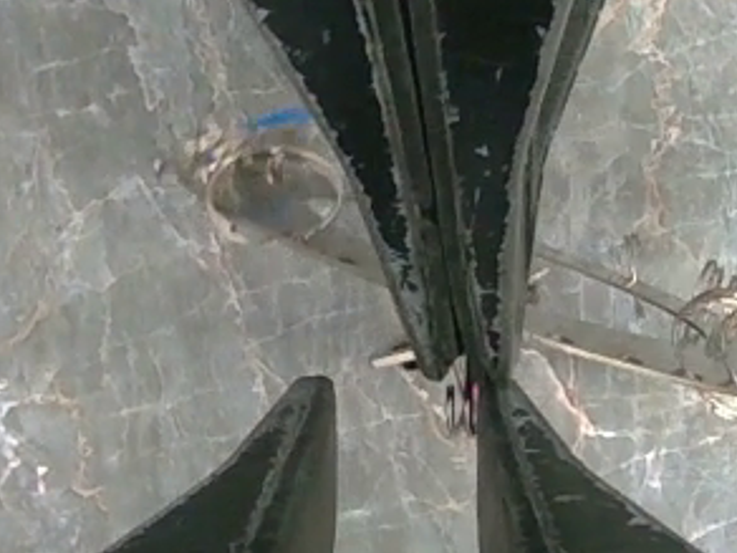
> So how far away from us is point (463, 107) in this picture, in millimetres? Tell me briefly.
101 millimetres, roughly.
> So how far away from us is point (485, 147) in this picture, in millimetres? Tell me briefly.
106 millimetres, roughly.
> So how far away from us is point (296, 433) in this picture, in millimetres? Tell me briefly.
117 millimetres, roughly.
